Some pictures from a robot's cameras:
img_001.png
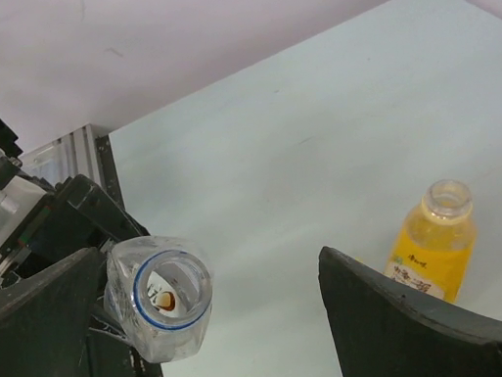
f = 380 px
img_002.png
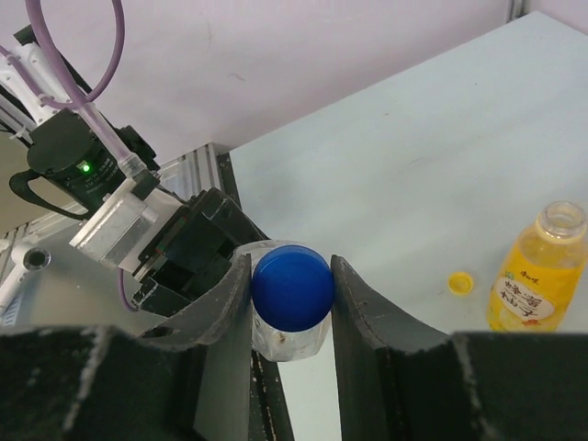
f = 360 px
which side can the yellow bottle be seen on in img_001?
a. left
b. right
b
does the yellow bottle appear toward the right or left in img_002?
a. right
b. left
a
